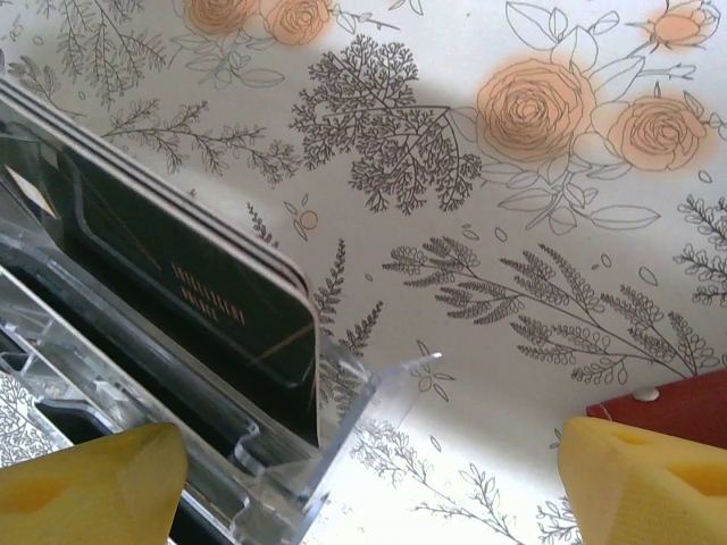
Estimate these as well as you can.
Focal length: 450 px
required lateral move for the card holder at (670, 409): Right.
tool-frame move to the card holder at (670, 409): Right by 9.0 cm / down by 2.1 cm / forward by 3.1 cm.
